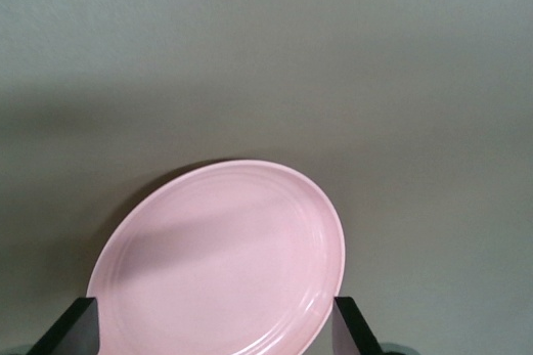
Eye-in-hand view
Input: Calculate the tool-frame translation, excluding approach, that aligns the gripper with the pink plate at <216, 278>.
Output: 0.01m left, 0.05m down
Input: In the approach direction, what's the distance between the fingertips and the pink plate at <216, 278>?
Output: 0.14m
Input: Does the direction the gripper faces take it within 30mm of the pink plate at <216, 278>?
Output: no
